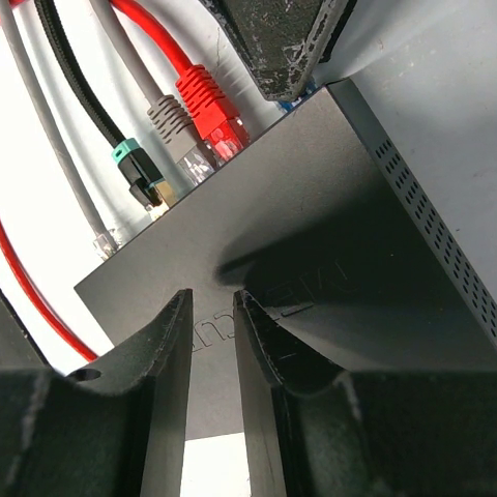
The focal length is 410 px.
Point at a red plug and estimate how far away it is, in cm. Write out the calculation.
Pixel: (215, 116)
Edges: (195, 124), (228, 99)
Size in the image = √((228 − 195)² + (124 − 99)²) = 41 px
True size ≈ 1.4 cm
Depth = focal length × true size ÷ size in the image = 410 × 1.4 ÷ 41 = 14.0 cm
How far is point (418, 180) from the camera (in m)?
0.127
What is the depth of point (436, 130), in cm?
11.9
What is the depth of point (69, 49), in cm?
15.8
